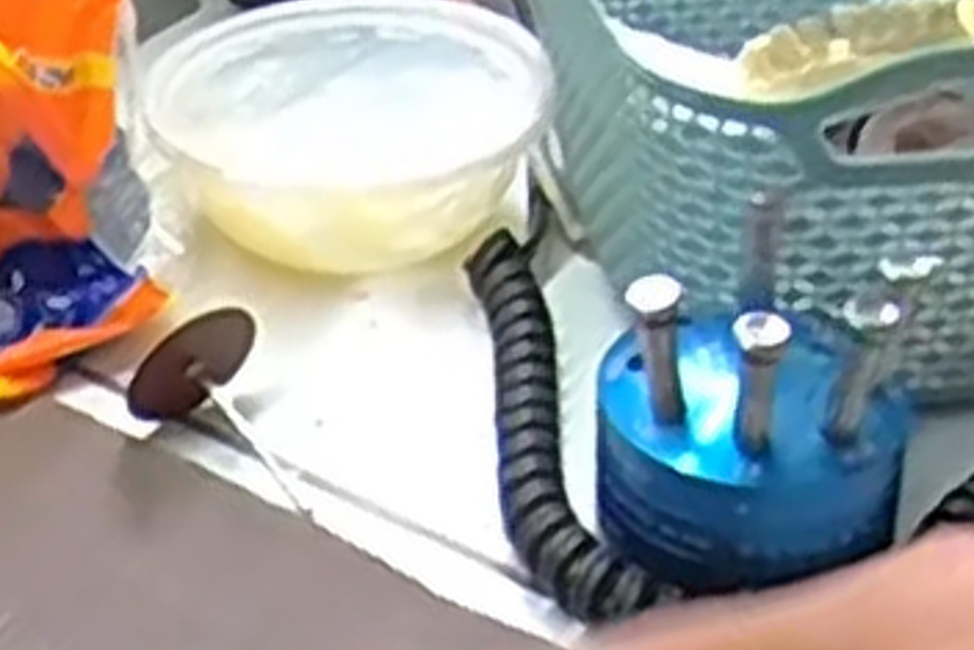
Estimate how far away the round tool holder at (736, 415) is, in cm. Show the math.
Endpoints: (669, 276), (669, 588)
Real span ≈ 5.9 cm
Apparent span = 588 − 276 = 312 px
Focal length ≈ 1840 px
Depth = focal length × real span / apparent span = 1840 × 5.9 / 312 = 34.8 cm
